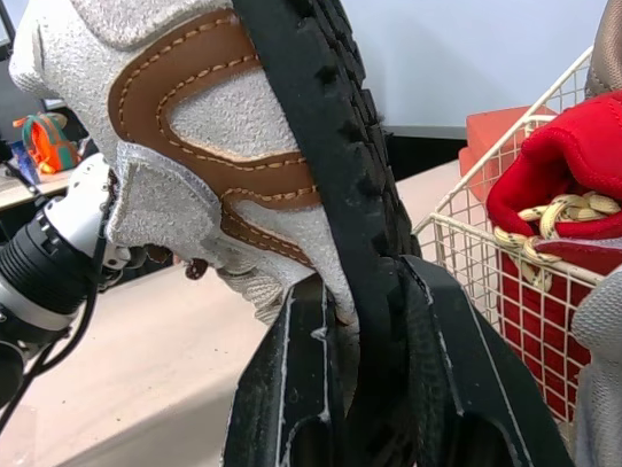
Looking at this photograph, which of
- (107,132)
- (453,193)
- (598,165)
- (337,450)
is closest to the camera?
(337,450)

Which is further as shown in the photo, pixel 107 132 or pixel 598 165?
pixel 598 165

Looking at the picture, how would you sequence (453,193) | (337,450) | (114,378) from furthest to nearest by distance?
1. (114,378)
2. (453,193)
3. (337,450)

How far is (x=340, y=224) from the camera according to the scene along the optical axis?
79mm

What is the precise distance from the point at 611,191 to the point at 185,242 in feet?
0.455

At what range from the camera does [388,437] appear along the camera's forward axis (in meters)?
0.094

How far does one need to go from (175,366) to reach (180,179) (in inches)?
14.51

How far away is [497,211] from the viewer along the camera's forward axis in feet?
0.634

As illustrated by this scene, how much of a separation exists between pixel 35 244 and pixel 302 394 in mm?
262

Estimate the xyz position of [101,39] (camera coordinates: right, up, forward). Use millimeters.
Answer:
(-36, 34, 78)

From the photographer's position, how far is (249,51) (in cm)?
7.6

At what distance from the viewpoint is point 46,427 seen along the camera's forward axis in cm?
37.7

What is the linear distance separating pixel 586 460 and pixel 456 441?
82 millimetres

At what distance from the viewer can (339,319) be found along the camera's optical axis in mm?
86

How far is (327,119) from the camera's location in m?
0.075

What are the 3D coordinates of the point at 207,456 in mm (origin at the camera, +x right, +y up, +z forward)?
(-72, -154, 309)

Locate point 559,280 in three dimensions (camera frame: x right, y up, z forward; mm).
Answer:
(100, -19, 176)

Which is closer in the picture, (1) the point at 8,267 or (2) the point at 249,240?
(2) the point at 249,240

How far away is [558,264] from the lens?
169 millimetres

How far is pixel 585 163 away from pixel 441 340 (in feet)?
0.381

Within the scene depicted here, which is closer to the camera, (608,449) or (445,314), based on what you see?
(445,314)

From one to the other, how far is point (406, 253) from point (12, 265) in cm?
25.2

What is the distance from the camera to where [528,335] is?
8.16 inches
